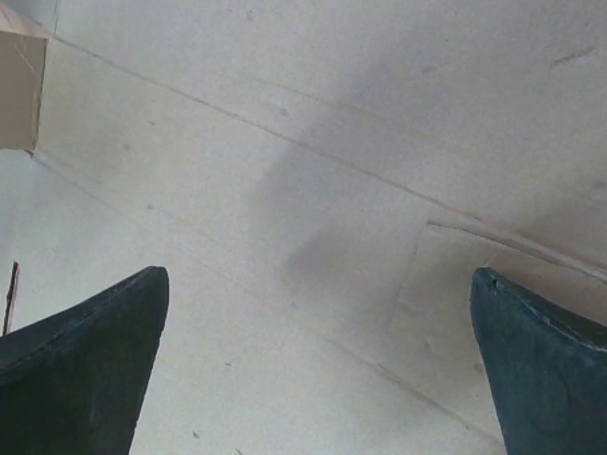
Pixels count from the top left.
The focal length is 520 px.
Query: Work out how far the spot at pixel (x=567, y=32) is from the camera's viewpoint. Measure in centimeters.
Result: Somewhere near 13.2 cm.
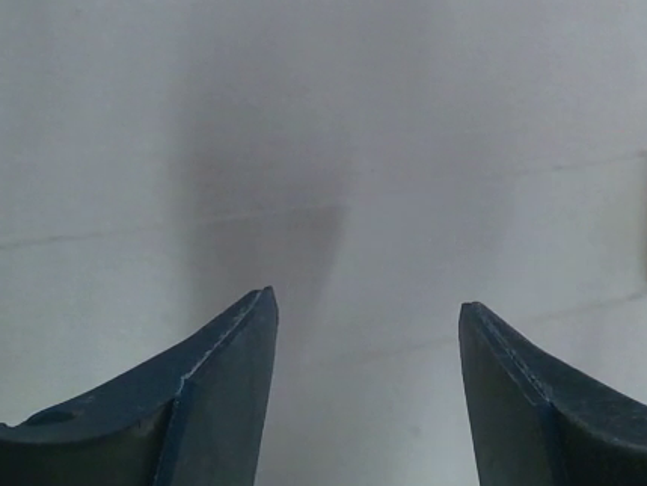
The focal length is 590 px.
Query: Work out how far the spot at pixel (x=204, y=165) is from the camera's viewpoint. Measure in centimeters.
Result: Somewhere near 19.8 cm.
